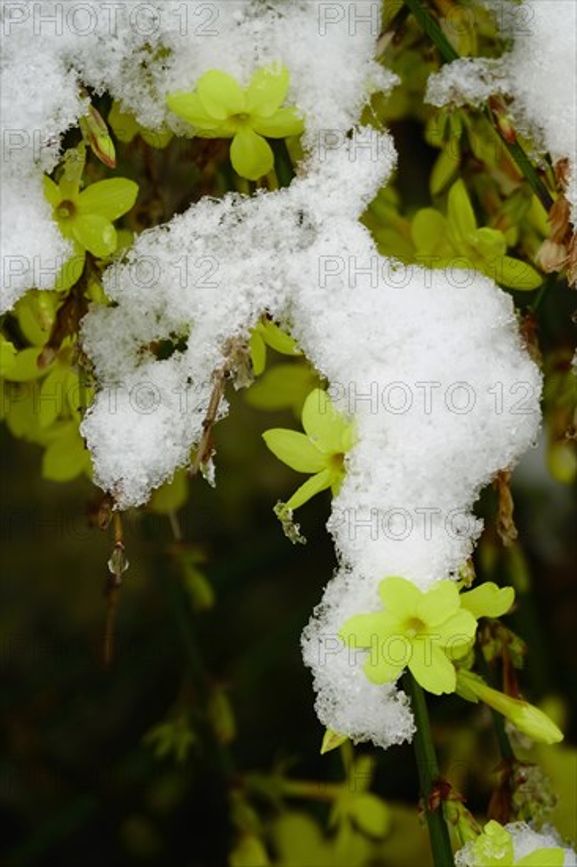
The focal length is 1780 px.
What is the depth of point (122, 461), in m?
0.339
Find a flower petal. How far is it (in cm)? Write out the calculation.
Location: (323, 423)
Edge pixels: (312, 391), (336, 453)
Size in the image = √((336 − 312)² + (453 − 391)²) = 66 px
True size ≈ 1.2 cm
Depth = focal length × true size / size in the image = 1780 × 1.2 / 66 = 32.4 cm
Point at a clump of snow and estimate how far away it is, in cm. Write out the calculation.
Location: (371, 366)
Edge pixels: (205, 200), (409, 735)
Size in the image = √((409 − 205)² + (735 − 200)²) = 573 px
True size ≈ 10.8 cm
Depth = focal length × true size / size in the image = 1780 × 10.8 / 573 = 33.5 cm
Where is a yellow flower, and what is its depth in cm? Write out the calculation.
Location: (241, 115)
Edge pixels: (171, 93), (298, 134)
Size in the image = √((298 − 171)² + (134 − 93)²) = 133 px
True size ≈ 2.4 cm
Depth = focal length × true size / size in the image = 1780 × 2.4 / 133 = 32.1 cm
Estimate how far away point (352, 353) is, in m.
0.333
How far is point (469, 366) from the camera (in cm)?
33.0
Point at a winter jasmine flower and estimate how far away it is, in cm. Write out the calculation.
Location: (421, 631)
Edge pixels: (347, 643), (511, 599)
Size in the image = √((511 − 347)² + (643 − 599)²) = 170 px
True size ≈ 2.9 cm
Depth = focal length × true size / size in the image = 1780 × 2.9 / 170 = 30.4 cm
